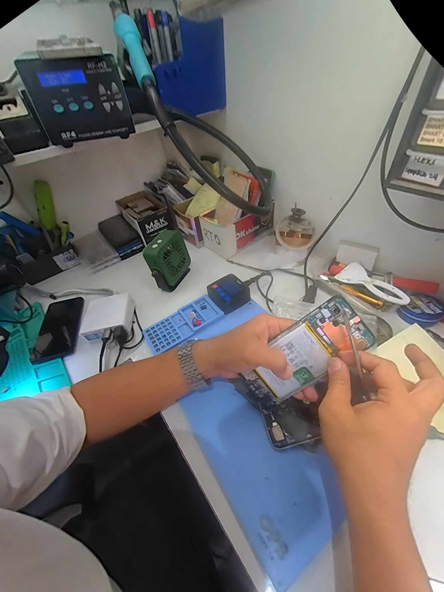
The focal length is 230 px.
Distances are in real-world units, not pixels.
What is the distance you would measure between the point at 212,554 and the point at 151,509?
140mm

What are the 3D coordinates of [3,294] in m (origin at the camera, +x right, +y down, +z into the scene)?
(-0.353, -0.002, 0.371)

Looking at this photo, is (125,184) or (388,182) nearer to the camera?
(388,182)

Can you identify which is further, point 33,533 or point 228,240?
point 228,240

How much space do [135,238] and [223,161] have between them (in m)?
0.329

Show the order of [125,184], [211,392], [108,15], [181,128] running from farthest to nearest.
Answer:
1. [125,184]
2. [181,128]
3. [108,15]
4. [211,392]

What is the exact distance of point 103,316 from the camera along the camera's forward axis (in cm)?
44.2

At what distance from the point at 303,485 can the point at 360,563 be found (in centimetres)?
9.8

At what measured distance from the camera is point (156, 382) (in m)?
0.309

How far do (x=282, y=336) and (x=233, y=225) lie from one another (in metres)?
0.333

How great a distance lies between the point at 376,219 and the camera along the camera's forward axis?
0.428 metres

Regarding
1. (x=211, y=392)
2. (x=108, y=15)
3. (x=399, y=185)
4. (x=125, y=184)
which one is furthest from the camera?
(x=125, y=184)

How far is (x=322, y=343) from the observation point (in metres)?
0.277

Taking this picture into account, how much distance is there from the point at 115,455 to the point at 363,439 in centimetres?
48.2

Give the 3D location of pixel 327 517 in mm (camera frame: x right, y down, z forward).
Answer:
(114, 238, 247)

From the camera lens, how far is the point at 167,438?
51.8cm

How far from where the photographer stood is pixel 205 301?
47.8 cm

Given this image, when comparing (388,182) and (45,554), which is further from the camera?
(388,182)

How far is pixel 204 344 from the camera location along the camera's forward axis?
0.301 m

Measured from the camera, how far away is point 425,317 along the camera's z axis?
0.390 meters

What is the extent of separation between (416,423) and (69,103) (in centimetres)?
60.2

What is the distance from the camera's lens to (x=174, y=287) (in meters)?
0.529

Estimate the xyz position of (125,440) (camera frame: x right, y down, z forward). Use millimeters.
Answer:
(-203, 305, 485)
